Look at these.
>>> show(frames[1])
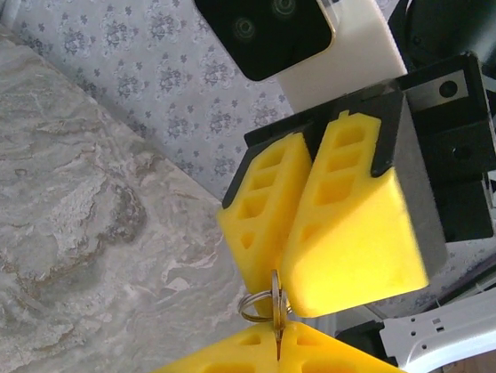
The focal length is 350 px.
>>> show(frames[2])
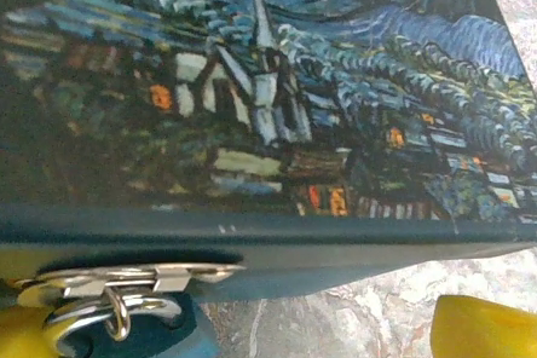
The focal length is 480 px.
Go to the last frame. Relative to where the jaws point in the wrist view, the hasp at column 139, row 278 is 2.6 cm up.
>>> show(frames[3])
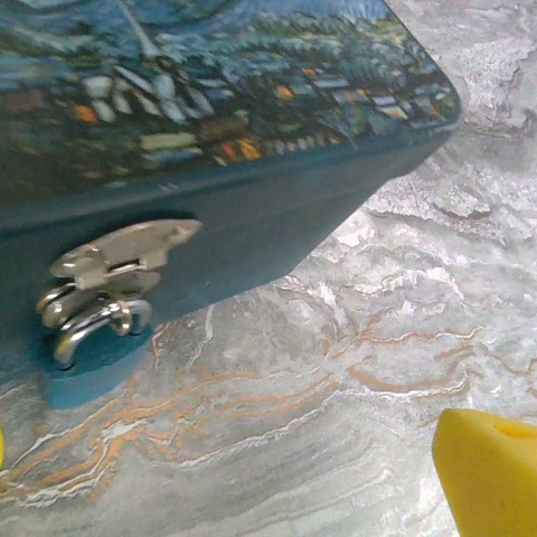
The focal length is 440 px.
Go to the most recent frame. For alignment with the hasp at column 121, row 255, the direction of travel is left.
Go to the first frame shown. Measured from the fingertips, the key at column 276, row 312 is 1.5 cm away.
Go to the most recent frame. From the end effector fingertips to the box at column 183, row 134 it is 6.2 cm.
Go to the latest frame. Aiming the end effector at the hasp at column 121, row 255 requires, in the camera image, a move up.
